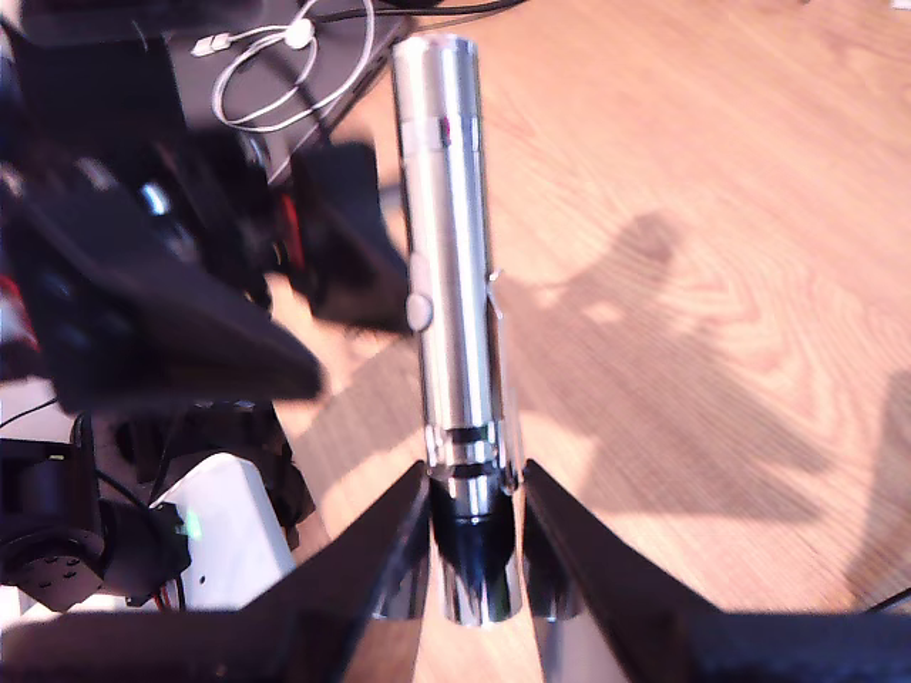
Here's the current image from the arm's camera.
| far object the laser pointer at (449, 271) vs the table at (711, 214) | table |
| the laser pointer at (449, 271) grasp width (cm) | 1.5 |
| the laser pointer at (449, 271) len (cm) | 10.6 |
